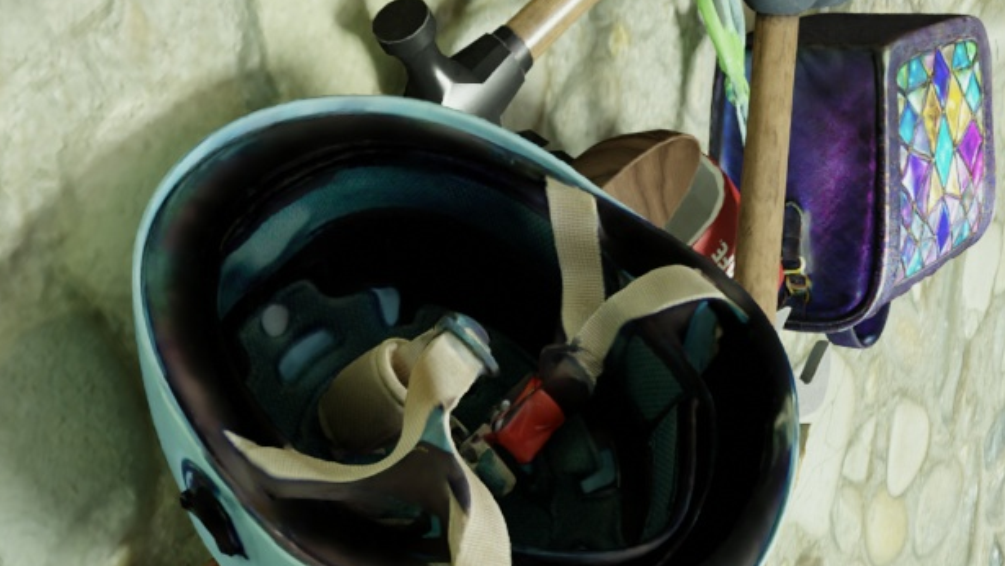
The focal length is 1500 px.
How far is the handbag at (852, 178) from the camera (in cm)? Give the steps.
Edges: (852, 13), (852, 347)
Physical size ≈ 22.4 cm
Apparent size = 347 − 13 = 334 px
Distance from the camera = focal length × physical size / apparent size = 1500 × 22.4 / 334 = 100.6 cm
